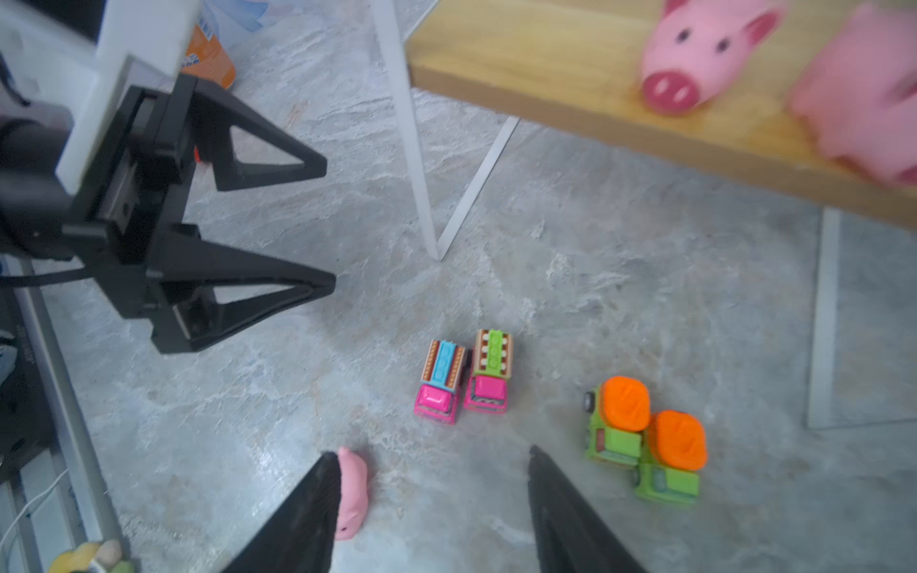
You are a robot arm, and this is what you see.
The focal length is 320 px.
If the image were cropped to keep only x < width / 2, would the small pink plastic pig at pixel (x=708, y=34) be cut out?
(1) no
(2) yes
2
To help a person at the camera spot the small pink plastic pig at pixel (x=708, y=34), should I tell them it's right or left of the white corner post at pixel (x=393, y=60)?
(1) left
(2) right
2
